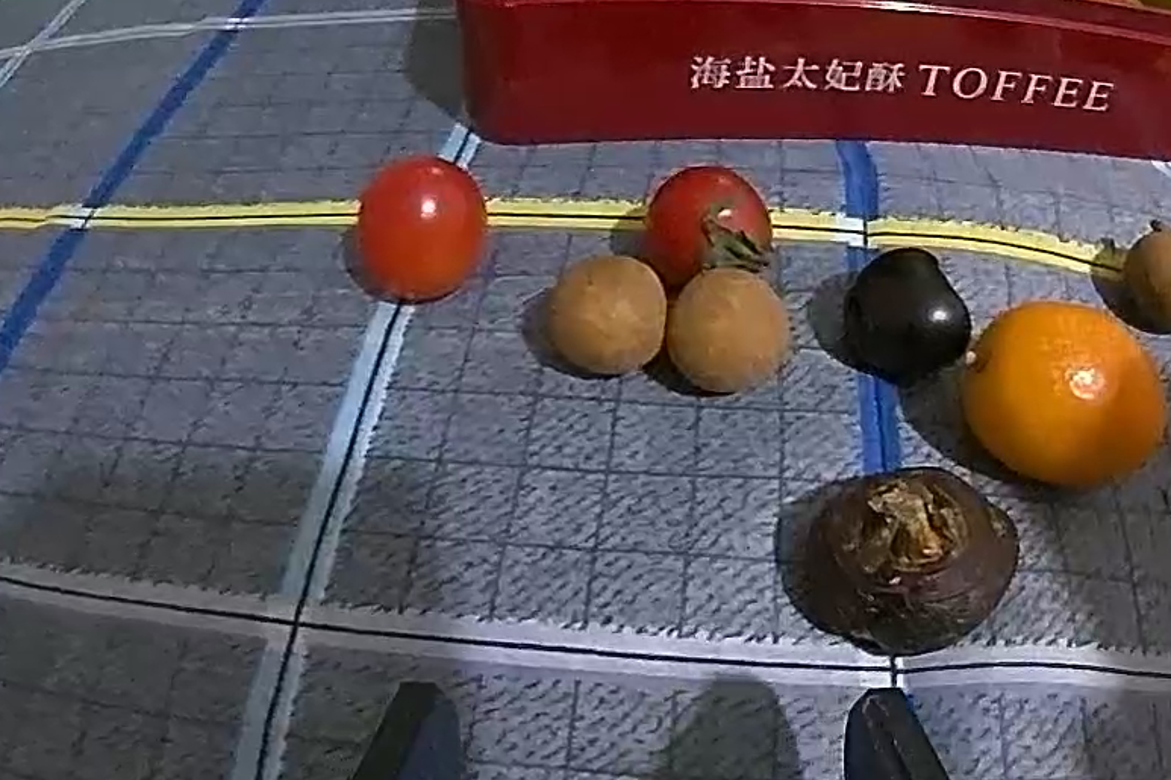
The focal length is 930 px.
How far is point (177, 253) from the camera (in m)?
0.211
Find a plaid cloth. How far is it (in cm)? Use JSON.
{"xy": [38, 500], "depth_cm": 16.7}
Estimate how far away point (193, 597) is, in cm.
15.7
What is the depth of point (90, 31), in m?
0.293
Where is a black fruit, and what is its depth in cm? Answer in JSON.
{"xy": [905, 314], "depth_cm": 17.7}
